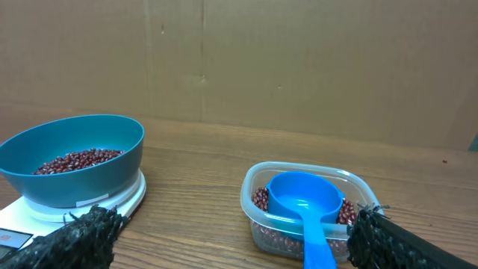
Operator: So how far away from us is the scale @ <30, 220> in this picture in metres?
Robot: 0.293 m
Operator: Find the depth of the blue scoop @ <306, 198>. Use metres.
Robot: 0.330 m
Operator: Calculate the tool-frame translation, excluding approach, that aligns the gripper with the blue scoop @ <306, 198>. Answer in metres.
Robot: right by 0.094 m; down by 0.147 m
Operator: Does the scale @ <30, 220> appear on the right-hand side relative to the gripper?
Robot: no
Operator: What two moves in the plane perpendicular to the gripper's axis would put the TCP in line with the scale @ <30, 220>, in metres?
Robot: left by 0.253 m; down by 0.147 m
